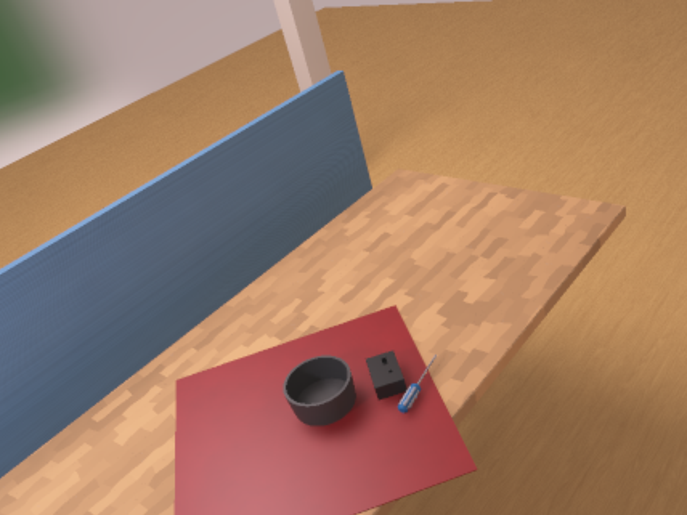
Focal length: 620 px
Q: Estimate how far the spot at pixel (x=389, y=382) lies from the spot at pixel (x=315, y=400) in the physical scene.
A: 12.8 cm
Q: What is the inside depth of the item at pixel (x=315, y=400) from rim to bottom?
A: 4.5 cm
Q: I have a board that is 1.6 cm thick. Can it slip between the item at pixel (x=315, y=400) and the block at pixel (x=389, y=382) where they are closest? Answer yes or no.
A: yes
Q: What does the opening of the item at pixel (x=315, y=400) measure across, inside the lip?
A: 9.9 cm
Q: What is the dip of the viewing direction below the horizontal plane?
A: 32 deg
